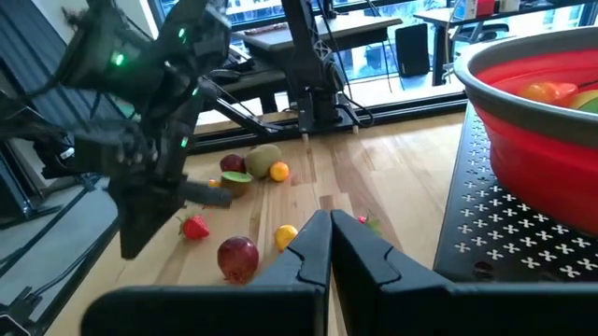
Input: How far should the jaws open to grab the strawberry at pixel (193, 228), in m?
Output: 0.036
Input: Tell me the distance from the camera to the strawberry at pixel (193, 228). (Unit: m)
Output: 0.413
